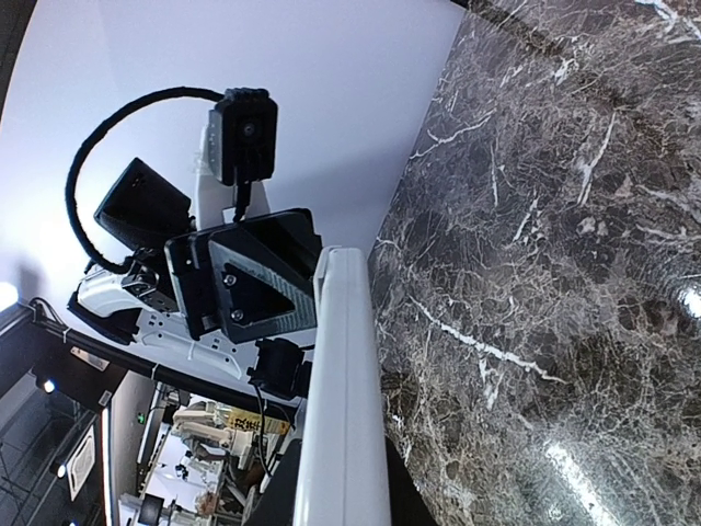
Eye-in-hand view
The surface at x=112, y=164 and the surface at x=439, y=174: distance (centimetres)?
~63.4 cm
How far away does the surface at x=523, y=26 sit from the point where this was shot (centimetres)?
~34.6 cm
what is distance of the surface at x=164, y=453 to the camera
Report lengths in centimetres.
~315.1 cm
What depth does the camera see the surface at x=411, y=443 at (centimetres)?
~32.6 cm
Please tell me the depth of the surface at x=399, y=326 as seen from the camera. Report lengths in centimetres.
~45.8 cm
